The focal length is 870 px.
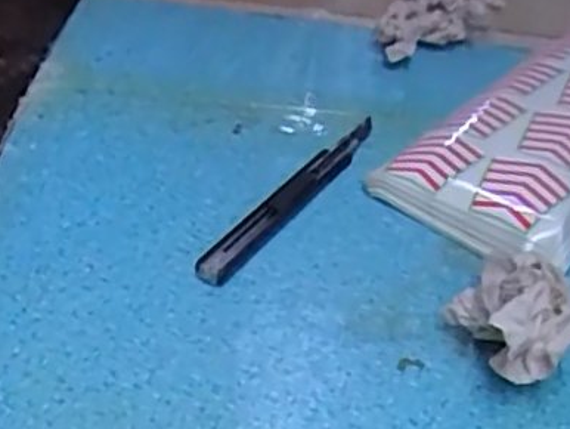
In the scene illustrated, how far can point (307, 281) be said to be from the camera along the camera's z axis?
15.40 inches

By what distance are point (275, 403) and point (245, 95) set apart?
21.8 cm

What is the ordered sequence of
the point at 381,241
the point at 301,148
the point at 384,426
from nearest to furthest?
the point at 384,426, the point at 381,241, the point at 301,148

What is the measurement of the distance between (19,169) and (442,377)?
22.5 centimetres

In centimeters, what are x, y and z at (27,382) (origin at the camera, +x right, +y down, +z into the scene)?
(-9.8, 6.4, 32.9)

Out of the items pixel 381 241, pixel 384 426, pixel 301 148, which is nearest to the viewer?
pixel 384 426

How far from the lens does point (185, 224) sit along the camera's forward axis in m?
0.409

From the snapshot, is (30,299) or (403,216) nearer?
(30,299)

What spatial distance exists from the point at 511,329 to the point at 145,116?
0.773 ft

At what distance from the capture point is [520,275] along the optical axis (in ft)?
1.141

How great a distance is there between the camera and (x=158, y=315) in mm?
364

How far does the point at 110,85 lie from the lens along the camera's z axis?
1.605 feet

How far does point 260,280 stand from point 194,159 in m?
0.091

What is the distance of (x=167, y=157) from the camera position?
447mm

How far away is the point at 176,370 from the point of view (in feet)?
1.123

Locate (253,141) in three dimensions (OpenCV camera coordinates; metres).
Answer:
(-0.017, -0.039, 0.463)

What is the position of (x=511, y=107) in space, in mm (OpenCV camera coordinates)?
(125, -59, 476)

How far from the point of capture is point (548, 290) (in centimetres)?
35.4

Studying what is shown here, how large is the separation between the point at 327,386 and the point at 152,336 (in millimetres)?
74

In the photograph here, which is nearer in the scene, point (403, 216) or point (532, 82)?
point (403, 216)

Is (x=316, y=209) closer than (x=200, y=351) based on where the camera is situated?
No

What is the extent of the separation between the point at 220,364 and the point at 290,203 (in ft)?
0.348

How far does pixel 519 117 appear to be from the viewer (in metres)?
0.469
